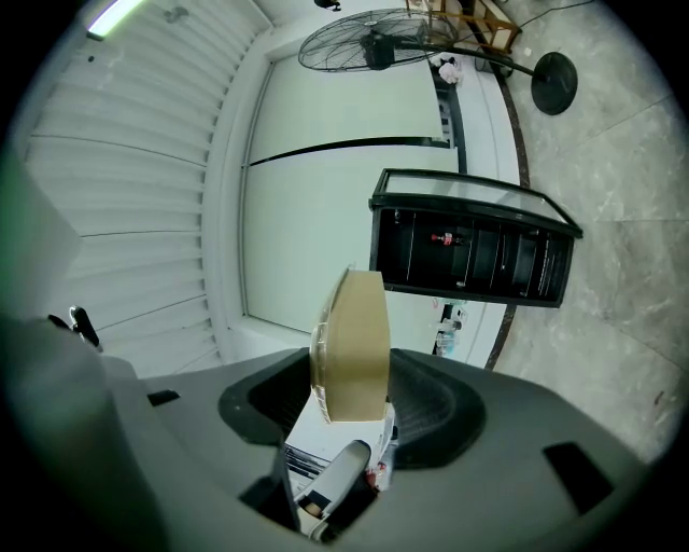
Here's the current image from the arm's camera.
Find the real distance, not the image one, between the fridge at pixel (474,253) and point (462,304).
Estimated: 0.43m.

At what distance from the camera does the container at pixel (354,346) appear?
About 0.10m.

